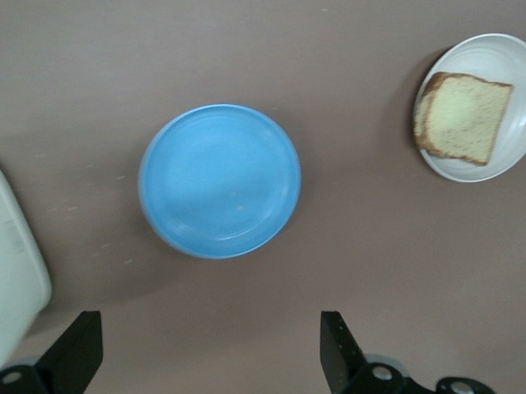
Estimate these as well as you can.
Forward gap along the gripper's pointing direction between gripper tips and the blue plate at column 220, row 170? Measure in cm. 31.9
